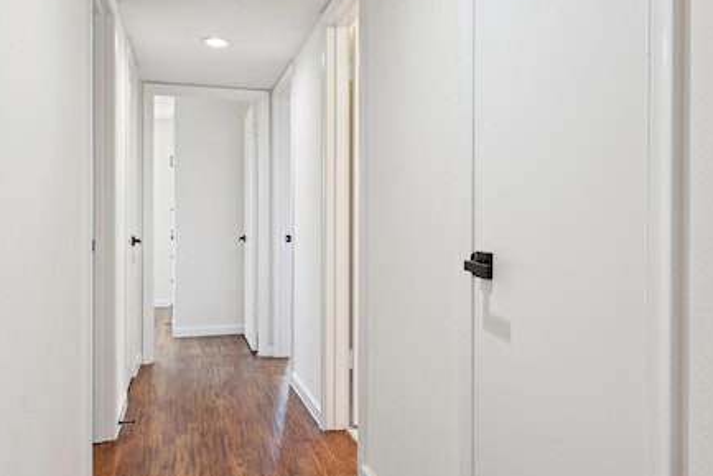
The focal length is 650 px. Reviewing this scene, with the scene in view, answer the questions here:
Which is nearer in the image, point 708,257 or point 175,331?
point 708,257

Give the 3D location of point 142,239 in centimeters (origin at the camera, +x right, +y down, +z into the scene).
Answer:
(-160, 1, 492)

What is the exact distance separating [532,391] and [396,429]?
1.02m

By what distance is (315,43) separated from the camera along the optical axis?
3.63 m

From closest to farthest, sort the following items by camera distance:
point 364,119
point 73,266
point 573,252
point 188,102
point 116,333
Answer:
point 573,252
point 73,266
point 364,119
point 116,333
point 188,102

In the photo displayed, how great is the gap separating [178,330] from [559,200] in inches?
212

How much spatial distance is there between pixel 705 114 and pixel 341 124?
2.55 metres

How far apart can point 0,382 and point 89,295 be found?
1.19 metres

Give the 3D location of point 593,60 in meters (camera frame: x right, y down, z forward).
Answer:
(0.45, -0.33, 1.19)

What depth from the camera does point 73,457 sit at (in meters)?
2.14

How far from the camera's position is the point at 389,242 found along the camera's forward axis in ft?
7.85

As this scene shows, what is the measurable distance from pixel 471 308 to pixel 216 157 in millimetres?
4884

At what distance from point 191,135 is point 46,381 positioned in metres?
4.68

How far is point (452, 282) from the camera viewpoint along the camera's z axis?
185 cm

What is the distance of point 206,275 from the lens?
625cm

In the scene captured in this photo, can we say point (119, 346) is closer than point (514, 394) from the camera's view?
No

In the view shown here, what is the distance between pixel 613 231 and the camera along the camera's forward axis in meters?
1.14

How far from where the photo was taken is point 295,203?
4246mm

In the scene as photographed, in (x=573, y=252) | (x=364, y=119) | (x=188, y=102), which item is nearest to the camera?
(x=573, y=252)

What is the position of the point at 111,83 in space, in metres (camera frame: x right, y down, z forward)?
(-1.16, -0.74, 3.10)

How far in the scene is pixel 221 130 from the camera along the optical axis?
6.21m

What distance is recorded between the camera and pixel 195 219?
244 inches

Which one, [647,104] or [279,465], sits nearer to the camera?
[647,104]
